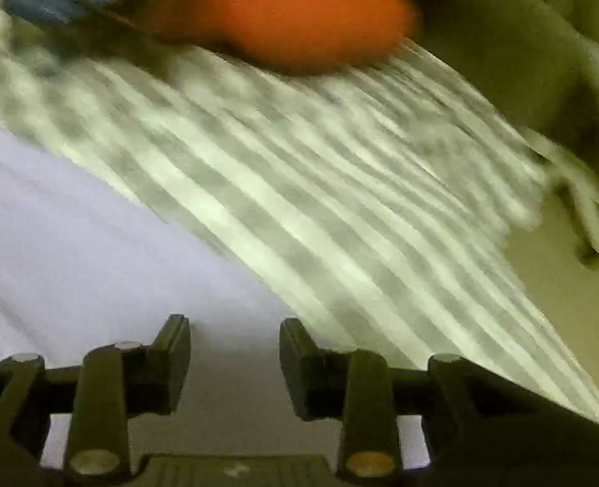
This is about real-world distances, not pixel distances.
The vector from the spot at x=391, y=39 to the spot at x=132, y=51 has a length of 0.223 meters.
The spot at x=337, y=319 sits 0.214 meters from the camera.
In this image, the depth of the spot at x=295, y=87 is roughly 0.344 meters.
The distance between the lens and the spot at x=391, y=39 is 0.386 meters.
